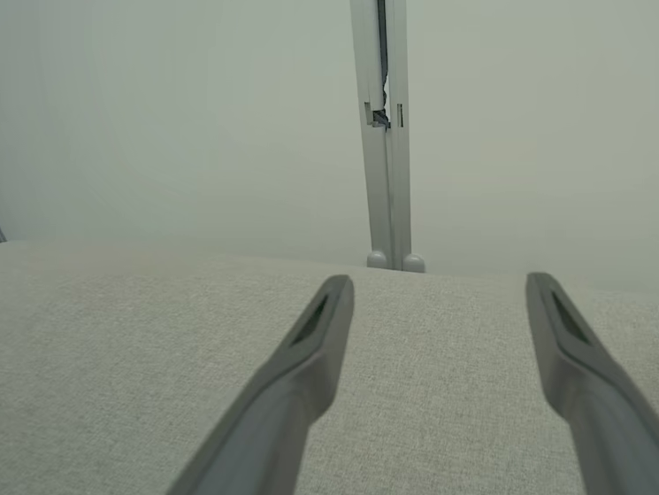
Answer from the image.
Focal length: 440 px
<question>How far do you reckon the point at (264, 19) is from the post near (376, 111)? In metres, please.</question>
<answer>Around 0.218 m</answer>
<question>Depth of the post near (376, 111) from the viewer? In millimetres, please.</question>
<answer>Around 697 mm</answer>
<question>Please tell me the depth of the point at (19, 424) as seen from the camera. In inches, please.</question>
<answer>Around 13.2 in</answer>
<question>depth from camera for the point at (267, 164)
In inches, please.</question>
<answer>Around 32.3 in</answer>
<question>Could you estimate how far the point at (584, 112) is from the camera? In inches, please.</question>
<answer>Around 22.1 in</answer>
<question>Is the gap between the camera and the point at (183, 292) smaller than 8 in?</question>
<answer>No</answer>
